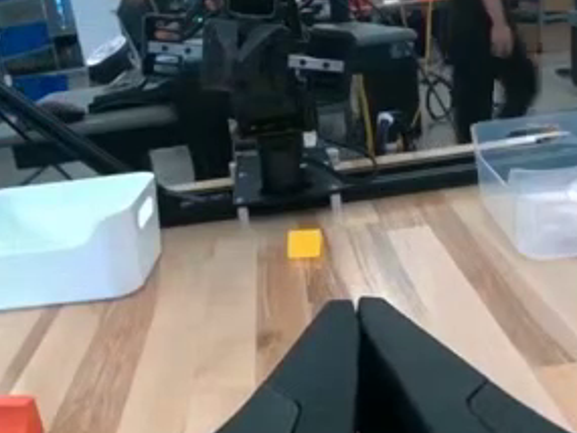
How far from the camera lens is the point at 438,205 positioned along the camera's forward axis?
712mm

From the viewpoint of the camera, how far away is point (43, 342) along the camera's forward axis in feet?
1.744

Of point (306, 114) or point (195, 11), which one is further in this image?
point (306, 114)

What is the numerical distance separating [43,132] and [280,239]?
30.0 centimetres

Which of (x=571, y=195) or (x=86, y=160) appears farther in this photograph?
(x=86, y=160)

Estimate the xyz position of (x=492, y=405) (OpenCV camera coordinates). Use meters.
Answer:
(0.021, 0.020, 0.068)

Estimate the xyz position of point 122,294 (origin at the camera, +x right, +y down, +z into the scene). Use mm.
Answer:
(-148, 70, 585)

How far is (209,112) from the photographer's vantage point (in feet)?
3.829

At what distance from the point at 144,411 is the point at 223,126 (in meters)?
0.807

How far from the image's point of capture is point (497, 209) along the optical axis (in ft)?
2.086

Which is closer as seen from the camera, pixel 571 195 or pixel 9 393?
pixel 9 393

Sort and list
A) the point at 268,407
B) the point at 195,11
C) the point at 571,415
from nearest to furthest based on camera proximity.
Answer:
the point at 268,407, the point at 571,415, the point at 195,11

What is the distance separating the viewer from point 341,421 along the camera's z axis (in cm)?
6.5

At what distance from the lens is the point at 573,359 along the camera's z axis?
0.415 metres

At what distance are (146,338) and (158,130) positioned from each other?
711mm

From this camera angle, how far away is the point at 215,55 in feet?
1.878

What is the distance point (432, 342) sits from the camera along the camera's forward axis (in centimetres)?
8.6

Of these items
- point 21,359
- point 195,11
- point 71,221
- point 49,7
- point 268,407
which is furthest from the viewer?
point 49,7

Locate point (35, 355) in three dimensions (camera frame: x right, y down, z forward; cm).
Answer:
(-19.9, 10.9, 51.2)

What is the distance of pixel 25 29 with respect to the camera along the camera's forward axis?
4.141m

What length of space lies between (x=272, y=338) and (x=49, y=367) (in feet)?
0.556

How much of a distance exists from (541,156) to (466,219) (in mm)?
144

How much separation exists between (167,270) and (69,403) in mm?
216
